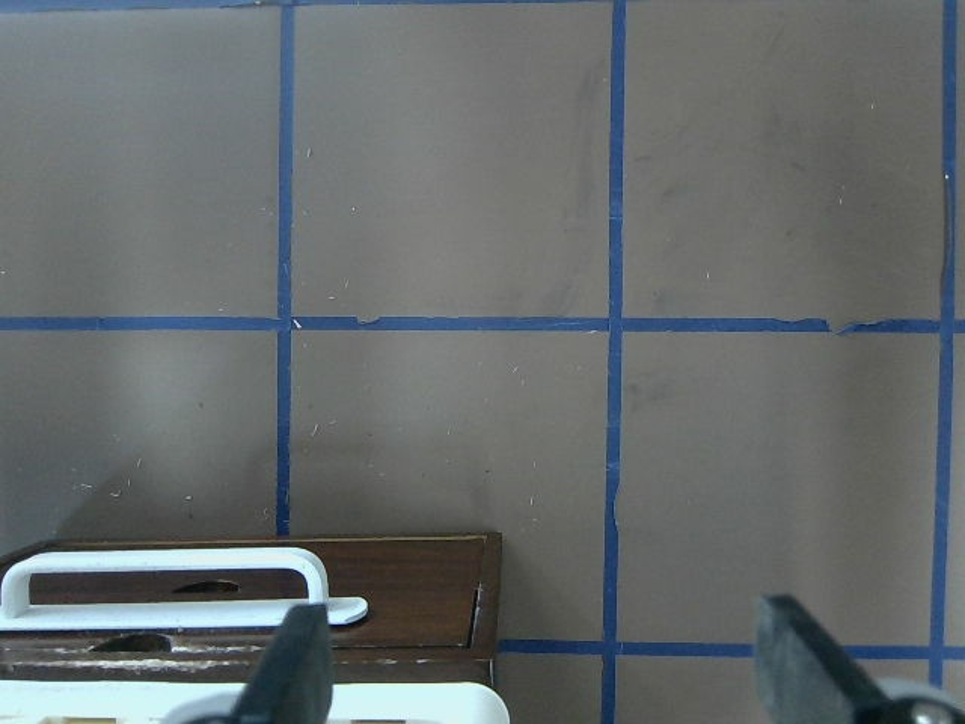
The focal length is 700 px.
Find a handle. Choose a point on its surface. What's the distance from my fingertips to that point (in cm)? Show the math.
Where the fingertips would meet: at (537, 616), depth ≈ 16.0 cm
Handle: at (21, 614), depth ≈ 39.4 cm
Forward = object depth − fingertip depth = 39.4 − 16.0 = 23.4 cm
Right of the fingertips ≈ -27.4 cm
Down from the fingertips ≈ 8.4 cm
Total distance = √(forward² + right² + down²) = √(23.4² + (-27.4)² + 8.4²) = 37.0 cm
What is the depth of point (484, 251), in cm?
51.2
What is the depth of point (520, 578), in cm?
51.7
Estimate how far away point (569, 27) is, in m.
0.51
